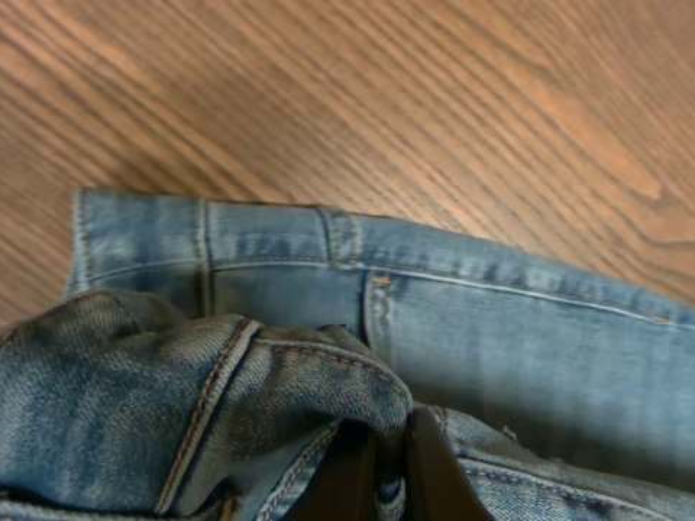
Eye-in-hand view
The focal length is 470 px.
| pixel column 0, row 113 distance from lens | 6.9 in |
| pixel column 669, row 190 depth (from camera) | 8.6 in |
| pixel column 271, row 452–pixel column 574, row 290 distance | 6.3 in |
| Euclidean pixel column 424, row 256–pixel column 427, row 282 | 0.4 in |
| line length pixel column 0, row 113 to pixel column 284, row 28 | 4.2 in |
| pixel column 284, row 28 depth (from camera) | 7.4 in |
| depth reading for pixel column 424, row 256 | 7.7 in |
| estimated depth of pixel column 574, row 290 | 8.1 in |
